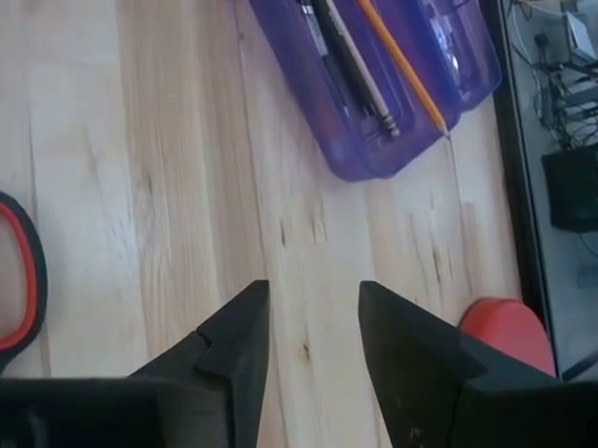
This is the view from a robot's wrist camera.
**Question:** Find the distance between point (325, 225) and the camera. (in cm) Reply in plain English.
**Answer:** From the lens, point (325, 225) is about 28.8 cm away.

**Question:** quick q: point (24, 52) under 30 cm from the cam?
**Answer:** Yes.

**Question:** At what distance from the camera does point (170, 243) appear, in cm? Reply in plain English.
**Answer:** In camera coordinates, point (170, 243) has a depth of 21.7 cm.

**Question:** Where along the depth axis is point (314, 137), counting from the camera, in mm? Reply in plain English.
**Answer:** Point (314, 137) is at a depth of 290 mm.

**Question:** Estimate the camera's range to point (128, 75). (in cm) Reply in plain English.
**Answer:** Point (128, 75) has a depth from the camera of 21.4 cm.

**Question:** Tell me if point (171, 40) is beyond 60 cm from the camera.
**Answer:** No.

